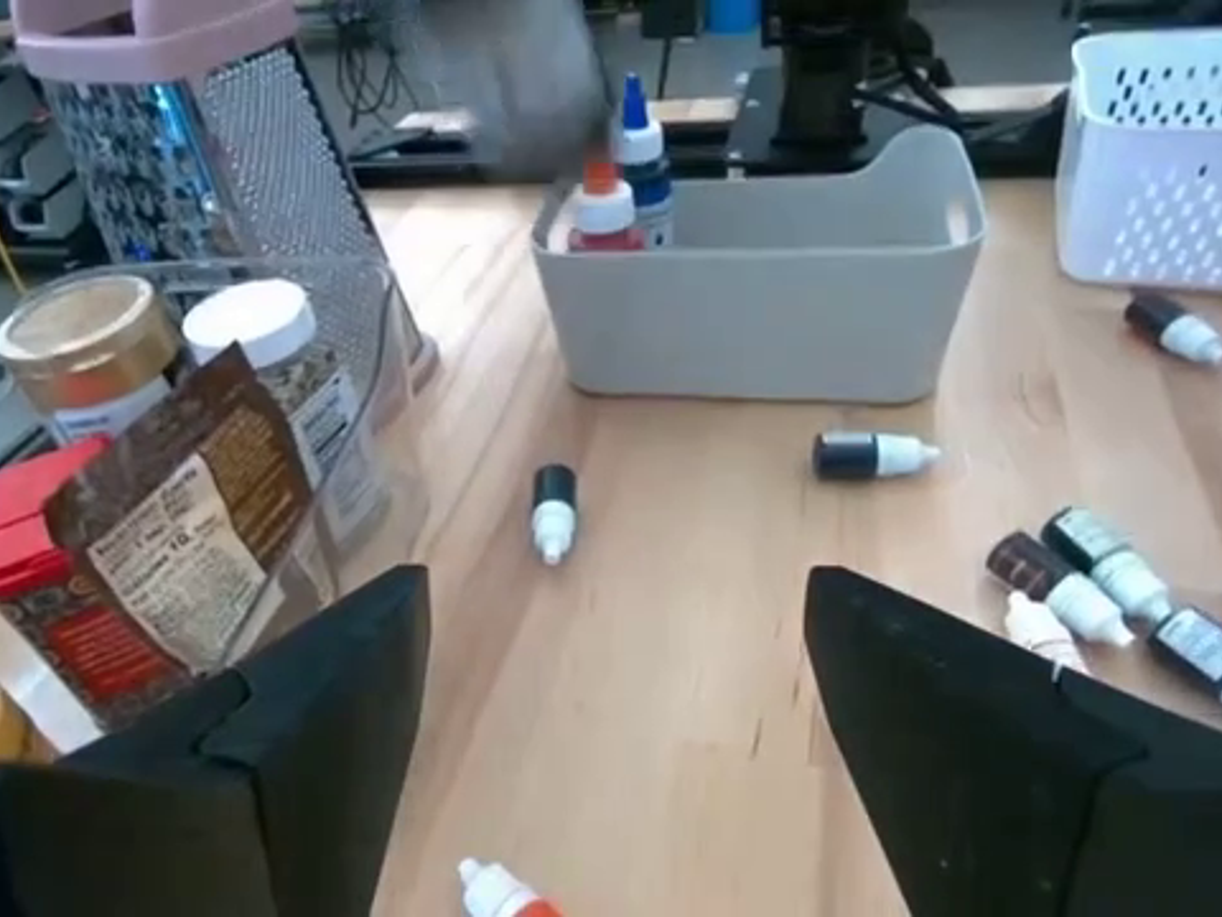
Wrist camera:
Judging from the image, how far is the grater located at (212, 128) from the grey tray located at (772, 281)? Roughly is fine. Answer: 231 millimeters
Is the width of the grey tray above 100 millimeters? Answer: Yes
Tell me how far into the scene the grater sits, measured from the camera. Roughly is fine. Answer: 324 millimeters
